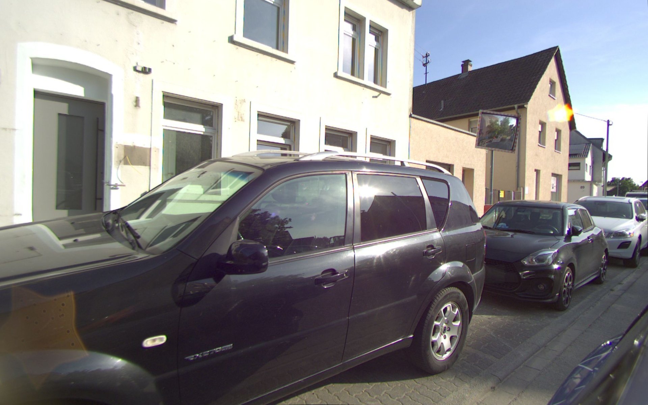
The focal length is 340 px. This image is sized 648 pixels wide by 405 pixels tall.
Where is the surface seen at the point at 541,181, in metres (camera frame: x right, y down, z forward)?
(12.49, -0.91, 18.81)

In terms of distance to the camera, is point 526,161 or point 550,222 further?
point 526,161

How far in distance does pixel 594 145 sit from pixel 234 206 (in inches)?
1870

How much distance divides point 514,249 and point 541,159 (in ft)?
55.9

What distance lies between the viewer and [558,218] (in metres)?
6.03

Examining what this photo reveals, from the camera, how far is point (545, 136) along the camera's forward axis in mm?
19349

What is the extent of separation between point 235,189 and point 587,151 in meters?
39.6

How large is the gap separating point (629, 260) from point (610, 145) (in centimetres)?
3723

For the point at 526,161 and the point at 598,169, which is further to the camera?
the point at 598,169

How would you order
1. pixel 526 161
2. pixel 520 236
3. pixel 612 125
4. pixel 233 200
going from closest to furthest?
pixel 233 200 < pixel 520 236 < pixel 526 161 < pixel 612 125

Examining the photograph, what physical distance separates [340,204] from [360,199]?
0.15 m

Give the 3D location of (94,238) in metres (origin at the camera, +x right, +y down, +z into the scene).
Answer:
(-1.21, 0.20, 1.80)

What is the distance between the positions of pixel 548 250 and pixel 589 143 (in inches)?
1491

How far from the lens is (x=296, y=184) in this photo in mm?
1923

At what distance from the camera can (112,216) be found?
2342mm

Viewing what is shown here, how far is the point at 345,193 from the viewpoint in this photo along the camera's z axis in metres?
2.27

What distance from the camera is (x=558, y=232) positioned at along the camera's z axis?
5073 millimetres

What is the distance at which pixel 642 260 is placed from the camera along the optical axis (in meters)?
7.97

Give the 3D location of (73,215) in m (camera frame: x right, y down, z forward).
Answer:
(-1.78, 0.12, 2.42)

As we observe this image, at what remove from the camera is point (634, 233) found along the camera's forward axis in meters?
7.76

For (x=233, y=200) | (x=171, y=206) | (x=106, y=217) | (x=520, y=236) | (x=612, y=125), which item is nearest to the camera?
(x=233, y=200)

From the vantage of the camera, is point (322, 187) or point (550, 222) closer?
point (322, 187)

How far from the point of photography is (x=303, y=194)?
1977 mm
